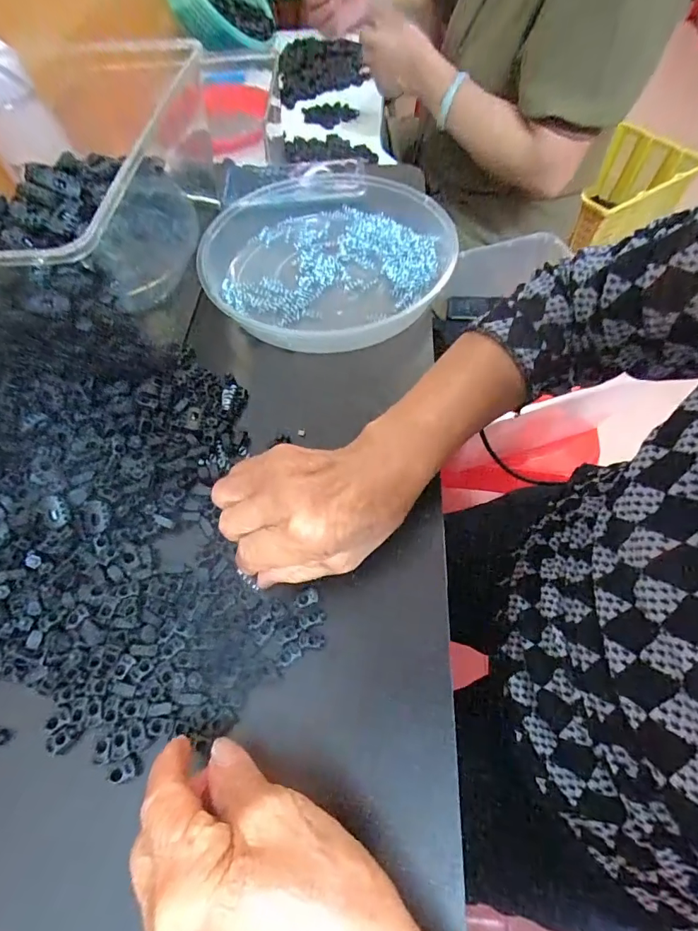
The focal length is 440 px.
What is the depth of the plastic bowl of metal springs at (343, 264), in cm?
43.2
